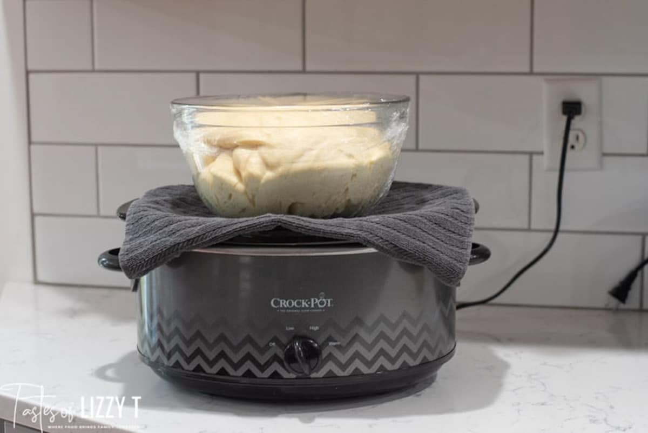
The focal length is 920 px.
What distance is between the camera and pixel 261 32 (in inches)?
48.7

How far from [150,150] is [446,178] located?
412 mm

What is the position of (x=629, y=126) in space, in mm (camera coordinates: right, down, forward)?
(385, -113, 1166)

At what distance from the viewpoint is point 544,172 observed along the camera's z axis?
1.20 meters

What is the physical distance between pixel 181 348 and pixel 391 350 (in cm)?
20

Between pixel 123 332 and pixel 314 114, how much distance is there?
1.37 ft

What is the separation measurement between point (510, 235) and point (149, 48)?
552 millimetres

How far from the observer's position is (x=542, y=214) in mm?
1206

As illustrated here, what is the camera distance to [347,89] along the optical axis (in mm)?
1223

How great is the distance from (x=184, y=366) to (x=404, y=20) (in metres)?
0.56

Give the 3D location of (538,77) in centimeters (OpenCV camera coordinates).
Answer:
(27, -18, 118)

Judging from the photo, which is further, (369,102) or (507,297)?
(507,297)

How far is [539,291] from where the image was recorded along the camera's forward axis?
1.23 metres

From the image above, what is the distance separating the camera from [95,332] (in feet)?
3.70

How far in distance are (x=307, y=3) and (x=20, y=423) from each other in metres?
0.64

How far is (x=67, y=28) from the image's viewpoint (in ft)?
4.26

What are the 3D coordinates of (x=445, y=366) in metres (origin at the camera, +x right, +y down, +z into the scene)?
(0.13, 0.16, 1.00)

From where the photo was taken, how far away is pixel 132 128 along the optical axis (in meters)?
1.29

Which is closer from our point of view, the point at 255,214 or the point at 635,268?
the point at 255,214

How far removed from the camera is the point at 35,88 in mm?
1324
